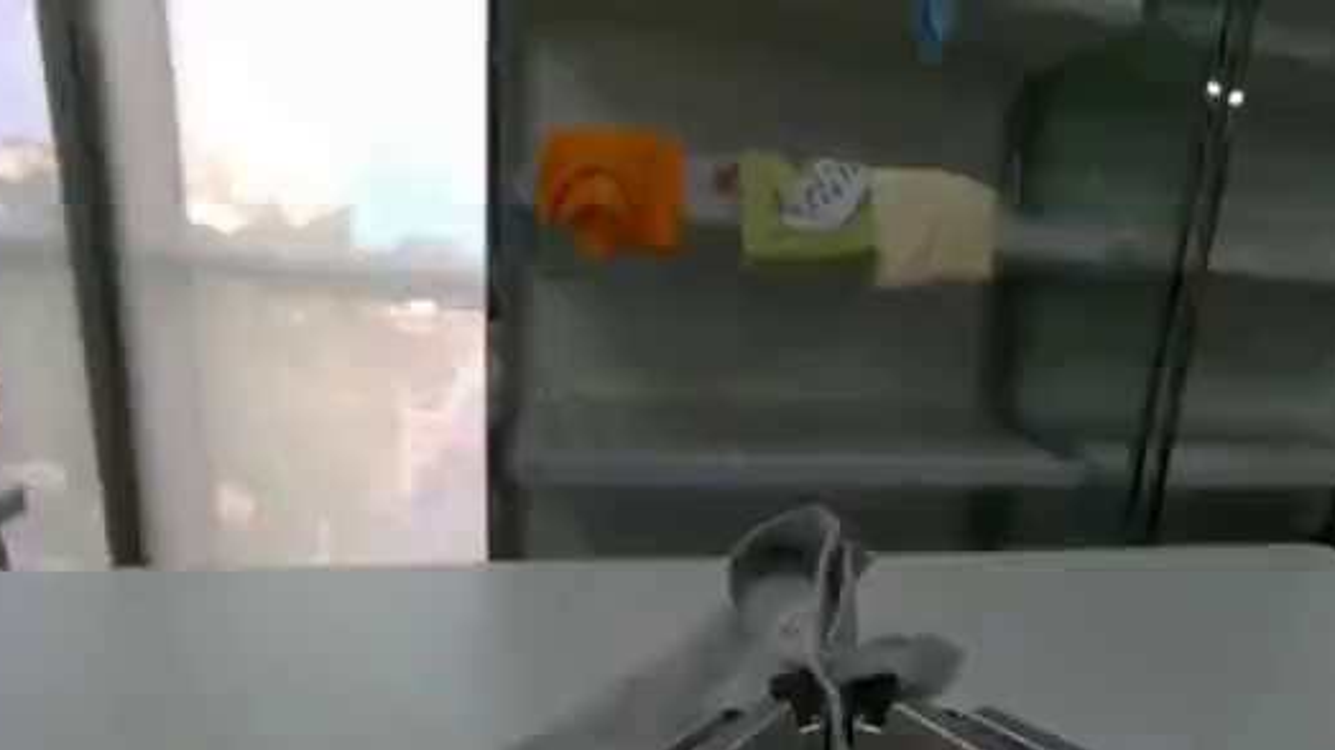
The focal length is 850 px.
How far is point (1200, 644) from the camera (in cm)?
58.9
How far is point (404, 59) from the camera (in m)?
1.485
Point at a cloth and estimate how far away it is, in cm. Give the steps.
Position in the image: (611, 172)
Edge pixels: (539, 192), (682, 192)
Size in the image = 682 − 539 = 143 px
Physical size ≈ 18.0 cm
Distance from the camera = focal length × physical size / size in the image = 850 × 18.0 / 143 = 107.0 cm
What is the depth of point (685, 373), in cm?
155.3
